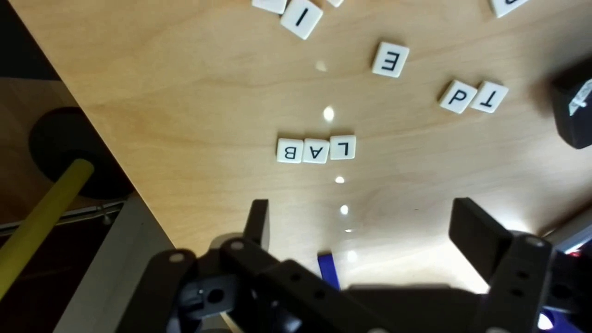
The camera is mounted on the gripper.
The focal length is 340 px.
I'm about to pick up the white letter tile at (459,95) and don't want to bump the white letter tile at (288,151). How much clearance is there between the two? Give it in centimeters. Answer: 9.7 cm
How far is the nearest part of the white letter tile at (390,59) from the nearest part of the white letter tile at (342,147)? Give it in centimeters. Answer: 4.7 cm
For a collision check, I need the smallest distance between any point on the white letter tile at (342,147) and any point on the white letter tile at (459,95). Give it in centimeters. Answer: 6.0 cm
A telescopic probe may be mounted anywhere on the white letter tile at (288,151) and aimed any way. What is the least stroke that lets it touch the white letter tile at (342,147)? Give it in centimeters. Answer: 2.0 cm
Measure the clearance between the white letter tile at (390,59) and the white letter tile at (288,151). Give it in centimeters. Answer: 6.8 cm
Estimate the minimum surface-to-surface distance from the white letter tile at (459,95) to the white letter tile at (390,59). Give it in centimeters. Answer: 3.6 cm
